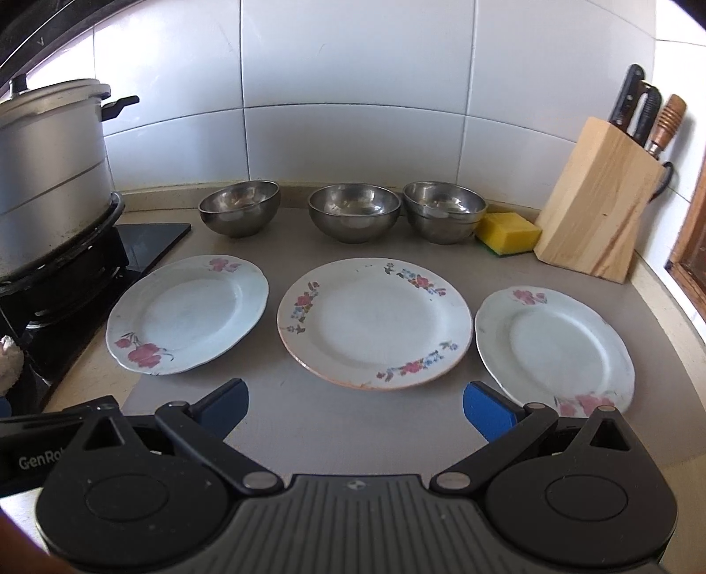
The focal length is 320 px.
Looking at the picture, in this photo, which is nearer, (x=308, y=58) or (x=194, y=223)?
(x=308, y=58)

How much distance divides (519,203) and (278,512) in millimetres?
529

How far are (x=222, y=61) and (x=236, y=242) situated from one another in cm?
28.7

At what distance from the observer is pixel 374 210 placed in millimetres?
414

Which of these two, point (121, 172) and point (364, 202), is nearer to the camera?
point (364, 202)

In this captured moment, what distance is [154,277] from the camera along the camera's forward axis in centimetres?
32.4

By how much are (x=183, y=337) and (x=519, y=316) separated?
32.0 cm

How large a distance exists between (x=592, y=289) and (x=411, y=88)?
36.7cm

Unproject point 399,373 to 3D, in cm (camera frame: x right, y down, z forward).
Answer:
(3.3, 5.1, 23.9)

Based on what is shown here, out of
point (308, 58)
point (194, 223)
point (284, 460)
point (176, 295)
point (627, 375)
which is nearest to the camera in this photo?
point (284, 460)

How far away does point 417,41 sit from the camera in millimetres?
322

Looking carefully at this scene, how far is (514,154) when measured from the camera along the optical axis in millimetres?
405

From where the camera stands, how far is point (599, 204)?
31.8 centimetres

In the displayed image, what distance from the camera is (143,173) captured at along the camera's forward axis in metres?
0.489

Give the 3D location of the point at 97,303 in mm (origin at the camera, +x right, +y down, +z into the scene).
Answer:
(-309, -3, 304)

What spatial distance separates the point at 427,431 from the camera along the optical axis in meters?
0.214

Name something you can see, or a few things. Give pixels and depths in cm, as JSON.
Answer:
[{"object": "wooden knife block", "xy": [596, 221], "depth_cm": 33.2}, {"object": "grey mat", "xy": [353, 424], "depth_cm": 21.8}, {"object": "tiled wall", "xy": [353, 88], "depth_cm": 38.1}, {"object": "yellow sponge", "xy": [508, 232], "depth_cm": 37.6}]

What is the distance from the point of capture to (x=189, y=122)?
0.425 meters
